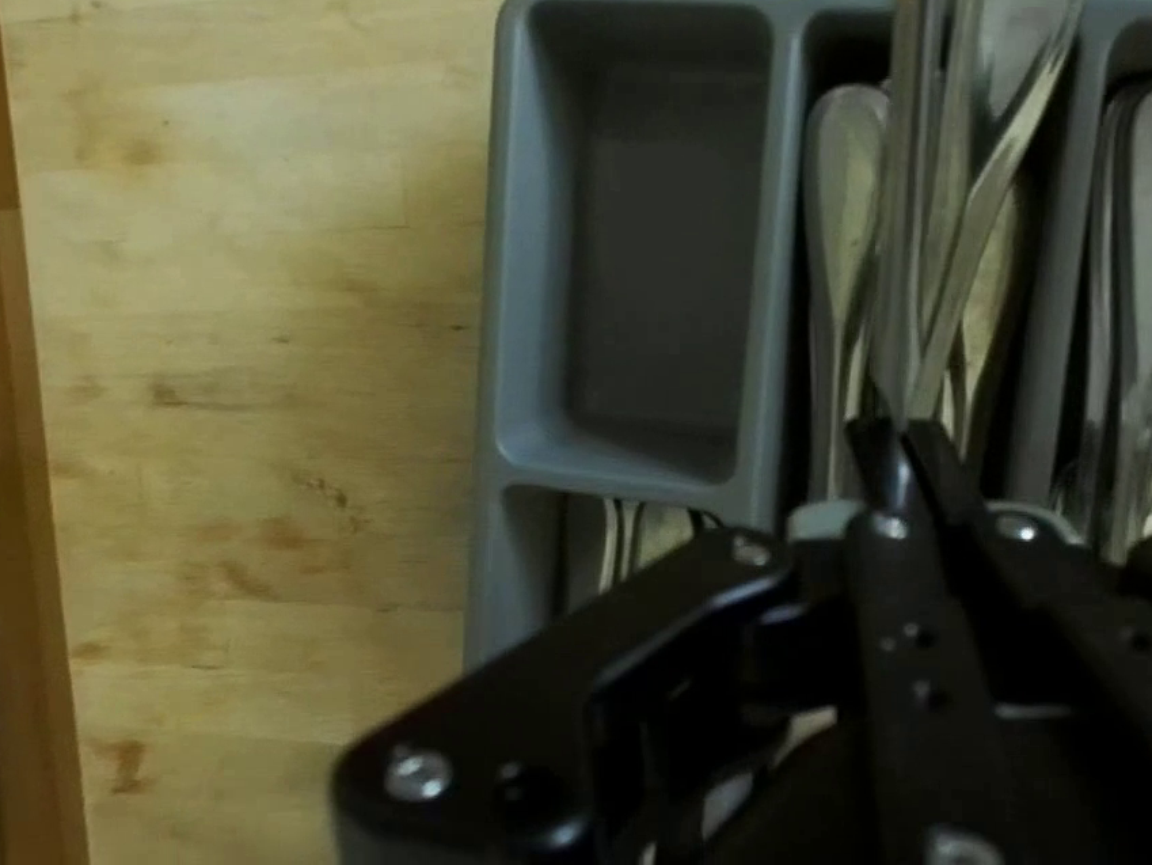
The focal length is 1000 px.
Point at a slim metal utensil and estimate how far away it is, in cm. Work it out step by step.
Location: (848, 116)
Edge pixels: (810, 463), (851, 86)
Apparent size = √((851 − 810)² + (463 − 86)²) = 379 px
Physical size ≈ 8.9 cm
Distance from the camera = focal length × physical size ÷ apparent size = 1000 × 8.9 ÷ 379 = 23.5 cm
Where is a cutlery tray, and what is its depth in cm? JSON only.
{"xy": [662, 72], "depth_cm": 25.9}
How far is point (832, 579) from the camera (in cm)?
12.4
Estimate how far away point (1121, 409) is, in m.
0.234
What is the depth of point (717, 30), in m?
0.234
